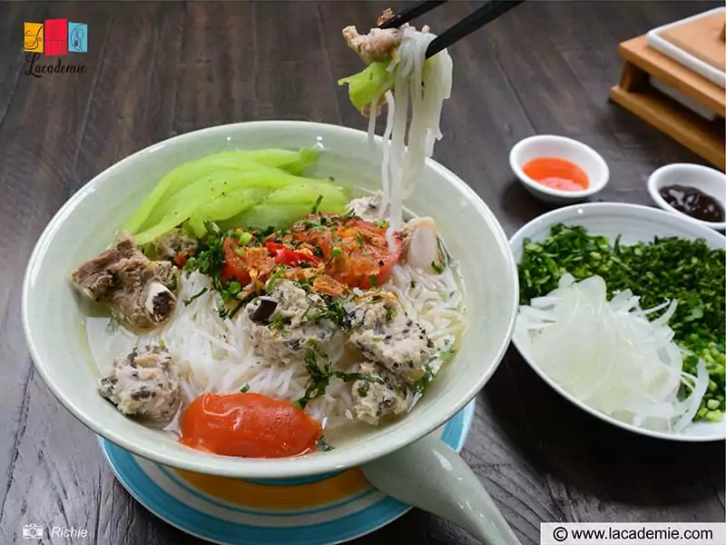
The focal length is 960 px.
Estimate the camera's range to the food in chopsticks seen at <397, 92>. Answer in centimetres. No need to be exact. About 42 cm from the camera.
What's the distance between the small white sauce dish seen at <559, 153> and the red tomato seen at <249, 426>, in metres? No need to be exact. Close to 0.34 m.
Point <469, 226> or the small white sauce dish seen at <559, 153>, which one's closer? Point <469, 226>, I think.
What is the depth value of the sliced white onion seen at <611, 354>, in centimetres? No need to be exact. Close to 48 cm.
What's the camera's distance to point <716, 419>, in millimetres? 473 mm from the camera.
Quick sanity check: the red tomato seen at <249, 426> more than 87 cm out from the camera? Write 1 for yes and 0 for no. 0
